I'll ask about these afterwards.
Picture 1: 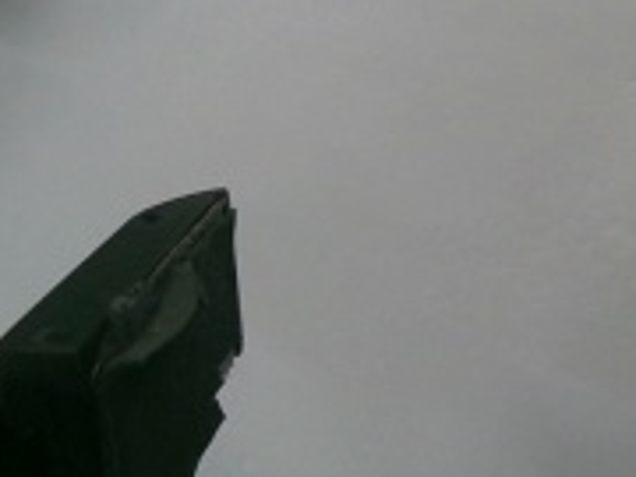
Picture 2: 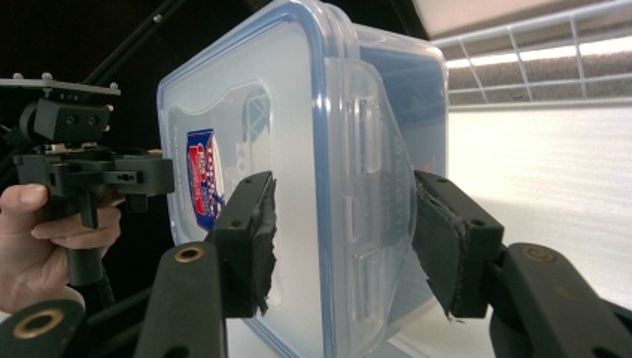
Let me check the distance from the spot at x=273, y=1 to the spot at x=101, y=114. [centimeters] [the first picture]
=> 5.8
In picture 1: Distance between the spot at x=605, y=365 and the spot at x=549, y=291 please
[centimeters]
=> 2.0
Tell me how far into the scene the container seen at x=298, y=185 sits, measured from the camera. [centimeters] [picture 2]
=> 10.8
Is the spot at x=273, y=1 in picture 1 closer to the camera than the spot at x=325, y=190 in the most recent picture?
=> No
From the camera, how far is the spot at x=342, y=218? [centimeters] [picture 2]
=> 9.1
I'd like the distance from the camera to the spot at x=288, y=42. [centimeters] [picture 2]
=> 9.8
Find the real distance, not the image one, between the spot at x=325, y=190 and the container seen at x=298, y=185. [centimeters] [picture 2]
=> 2.1
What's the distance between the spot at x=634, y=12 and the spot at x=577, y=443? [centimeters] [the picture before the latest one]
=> 11.2
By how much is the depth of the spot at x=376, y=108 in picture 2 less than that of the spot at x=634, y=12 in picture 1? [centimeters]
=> 9.7
